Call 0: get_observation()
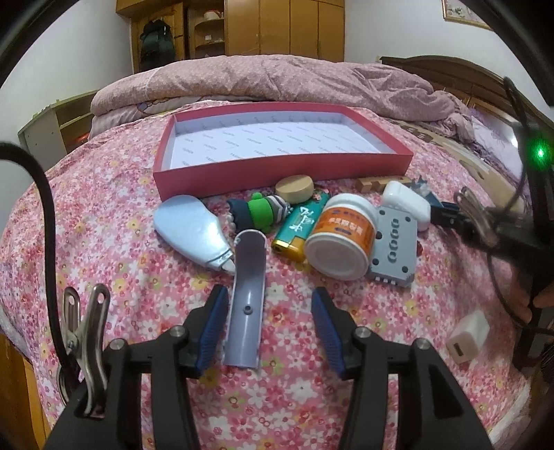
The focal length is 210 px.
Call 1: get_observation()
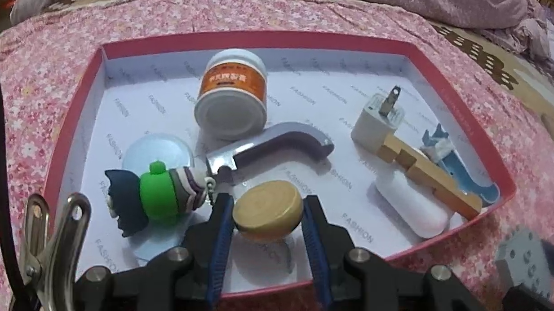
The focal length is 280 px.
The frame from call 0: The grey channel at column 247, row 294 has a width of 1.8 centimeters.
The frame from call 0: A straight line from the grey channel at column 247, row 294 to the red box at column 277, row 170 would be 10.4 centimeters long.
